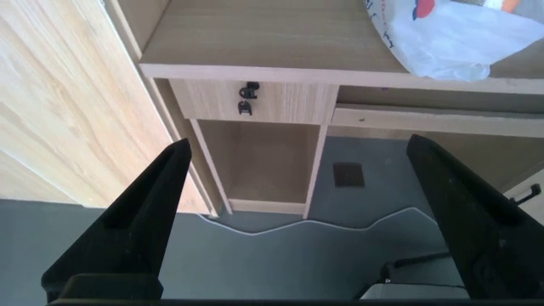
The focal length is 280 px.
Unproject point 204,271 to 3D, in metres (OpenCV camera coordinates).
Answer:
(-0.217, 0.376, 0.955)

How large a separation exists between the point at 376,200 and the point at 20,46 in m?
1.072

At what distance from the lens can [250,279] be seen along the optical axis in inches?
36.98

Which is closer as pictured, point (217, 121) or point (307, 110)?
point (307, 110)

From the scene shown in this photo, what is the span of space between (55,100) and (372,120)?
23.95 inches

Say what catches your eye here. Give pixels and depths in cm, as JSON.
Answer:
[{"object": "doorless wooden cubby", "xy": [264, 161], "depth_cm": 105.0}]

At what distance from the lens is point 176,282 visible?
3.073ft

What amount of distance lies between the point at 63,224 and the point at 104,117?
71.7 cm

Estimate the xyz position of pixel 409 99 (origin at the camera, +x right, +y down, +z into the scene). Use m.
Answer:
(0.255, -0.108, 0.521)

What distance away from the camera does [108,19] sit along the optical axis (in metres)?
0.399

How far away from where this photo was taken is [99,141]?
0.654 meters

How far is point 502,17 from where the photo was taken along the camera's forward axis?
0.353 meters

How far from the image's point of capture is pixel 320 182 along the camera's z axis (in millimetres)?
1140

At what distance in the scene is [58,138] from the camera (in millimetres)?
659

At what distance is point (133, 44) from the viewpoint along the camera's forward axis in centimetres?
45.0

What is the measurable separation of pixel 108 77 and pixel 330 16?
405mm

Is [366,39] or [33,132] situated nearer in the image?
[366,39]

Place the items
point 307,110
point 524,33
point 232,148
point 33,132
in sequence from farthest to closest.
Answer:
point 232,148, point 33,132, point 307,110, point 524,33
